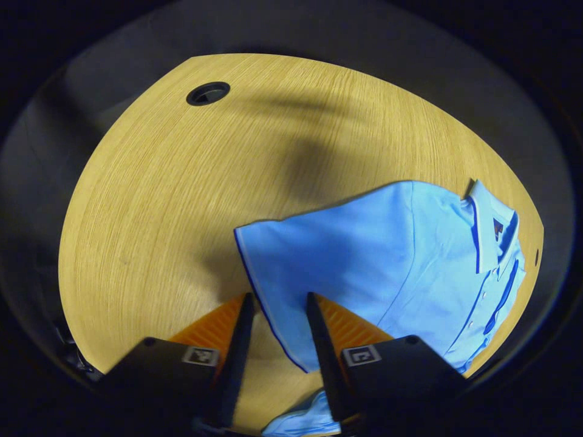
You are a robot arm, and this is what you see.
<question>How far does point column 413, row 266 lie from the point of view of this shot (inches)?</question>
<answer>5.5 inches</answer>
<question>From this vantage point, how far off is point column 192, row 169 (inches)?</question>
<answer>5.9 inches</answer>
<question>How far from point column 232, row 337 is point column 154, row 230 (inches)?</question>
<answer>4.9 inches</answer>
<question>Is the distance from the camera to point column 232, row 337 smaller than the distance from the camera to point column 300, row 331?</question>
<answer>yes</answer>
